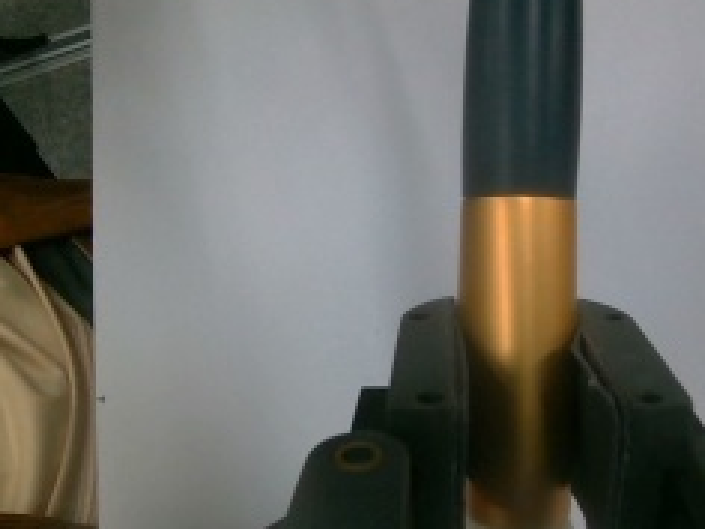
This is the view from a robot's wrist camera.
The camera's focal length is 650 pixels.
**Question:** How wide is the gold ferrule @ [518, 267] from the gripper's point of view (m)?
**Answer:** 0.013 meters.

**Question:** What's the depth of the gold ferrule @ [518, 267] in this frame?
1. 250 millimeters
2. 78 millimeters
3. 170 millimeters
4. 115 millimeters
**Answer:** 2

